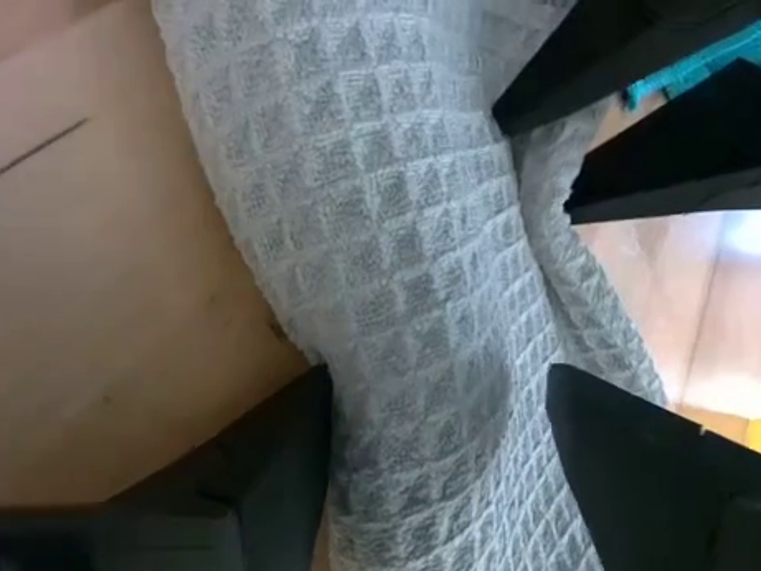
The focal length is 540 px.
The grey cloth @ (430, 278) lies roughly 27 millimetres from the fingertips.
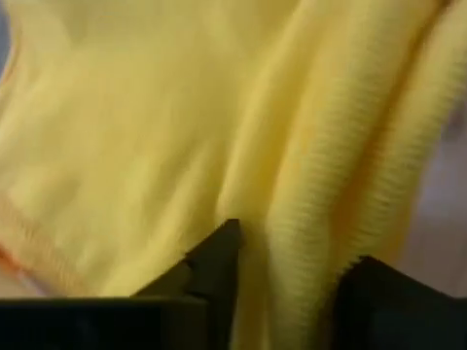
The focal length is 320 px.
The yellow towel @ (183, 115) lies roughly 62 millimetres from the fingertips.
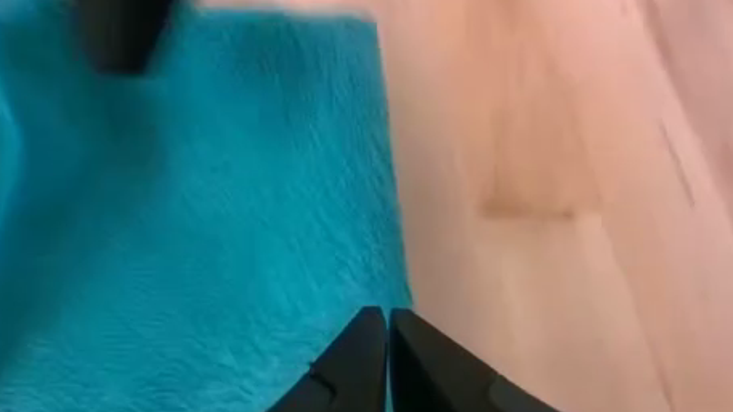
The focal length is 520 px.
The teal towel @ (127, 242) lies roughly 77 millimetres from the fingertips.
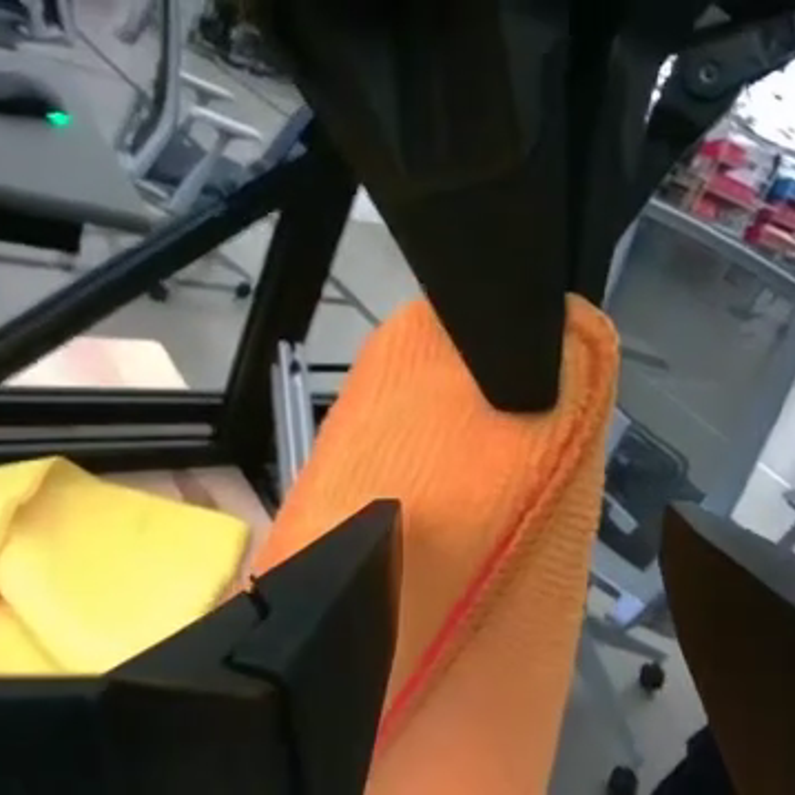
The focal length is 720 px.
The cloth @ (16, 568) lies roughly 356 millimetres from the fingertips.
